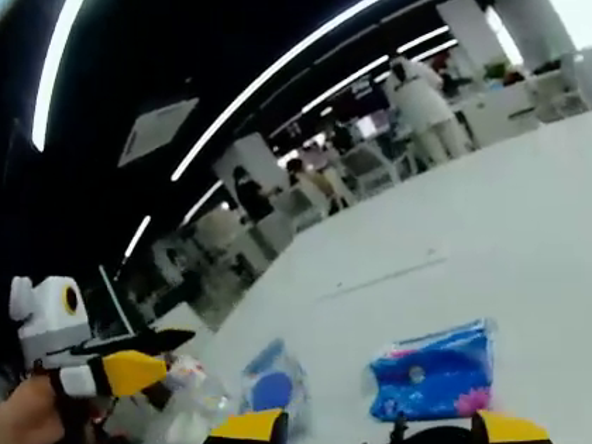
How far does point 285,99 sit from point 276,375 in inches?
230.19

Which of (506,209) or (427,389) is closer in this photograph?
(427,389)

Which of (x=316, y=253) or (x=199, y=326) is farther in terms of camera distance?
(x=199, y=326)

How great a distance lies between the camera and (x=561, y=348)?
164mm

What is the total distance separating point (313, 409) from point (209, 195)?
5839 millimetres

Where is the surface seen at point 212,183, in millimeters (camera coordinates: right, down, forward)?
(-1698, -789, 5815)

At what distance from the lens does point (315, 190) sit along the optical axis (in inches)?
119.86

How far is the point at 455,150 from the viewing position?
2.471 meters

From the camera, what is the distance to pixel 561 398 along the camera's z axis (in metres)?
0.129

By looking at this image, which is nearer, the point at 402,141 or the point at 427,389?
the point at 427,389

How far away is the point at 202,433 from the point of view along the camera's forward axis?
316 millimetres

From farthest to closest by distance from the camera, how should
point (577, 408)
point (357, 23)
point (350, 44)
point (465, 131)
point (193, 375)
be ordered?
point (350, 44)
point (357, 23)
point (465, 131)
point (193, 375)
point (577, 408)

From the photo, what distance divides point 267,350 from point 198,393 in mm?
157

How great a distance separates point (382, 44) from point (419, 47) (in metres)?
0.694

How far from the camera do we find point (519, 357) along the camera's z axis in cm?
19.3

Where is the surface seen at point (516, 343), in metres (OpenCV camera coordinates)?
(0.205, 0.111, 0.208)

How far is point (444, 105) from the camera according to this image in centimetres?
231.8

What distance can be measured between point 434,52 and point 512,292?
5940 millimetres

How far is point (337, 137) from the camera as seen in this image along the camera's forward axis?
2866 millimetres

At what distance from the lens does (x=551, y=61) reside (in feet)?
6.451

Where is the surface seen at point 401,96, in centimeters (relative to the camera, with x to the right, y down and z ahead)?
(85.8, -116.0, 240.2)

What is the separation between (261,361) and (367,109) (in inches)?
127.83

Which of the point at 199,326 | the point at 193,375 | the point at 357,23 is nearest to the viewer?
the point at 193,375
